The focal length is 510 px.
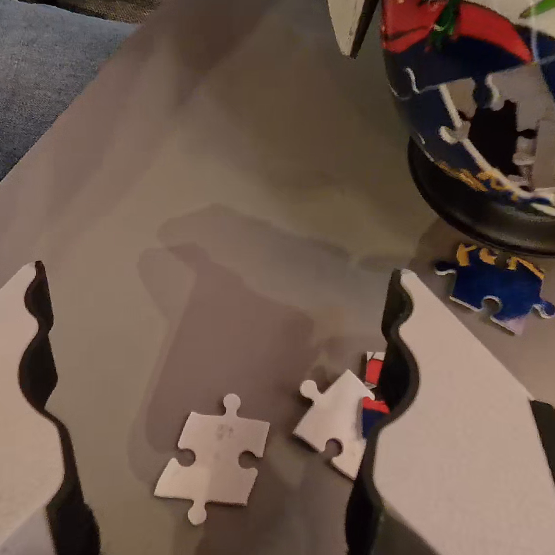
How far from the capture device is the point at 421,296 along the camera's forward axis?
4.71 inches

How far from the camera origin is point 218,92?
0.242 m

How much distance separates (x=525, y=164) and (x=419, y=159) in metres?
0.082

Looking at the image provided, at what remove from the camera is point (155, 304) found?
7.27 inches

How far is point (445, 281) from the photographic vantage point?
192mm

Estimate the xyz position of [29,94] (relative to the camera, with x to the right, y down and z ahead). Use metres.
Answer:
(-0.158, -0.114, 0.312)

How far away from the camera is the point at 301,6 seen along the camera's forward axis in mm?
273

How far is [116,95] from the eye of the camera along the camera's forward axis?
24.1cm

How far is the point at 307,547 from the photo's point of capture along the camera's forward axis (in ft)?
0.474

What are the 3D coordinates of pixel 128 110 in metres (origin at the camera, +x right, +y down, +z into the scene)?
(-0.071, -0.077, 0.236)

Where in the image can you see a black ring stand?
(509, 225)

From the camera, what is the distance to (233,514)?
14.8 cm

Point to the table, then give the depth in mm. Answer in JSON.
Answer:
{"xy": [200, 166], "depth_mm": 219}
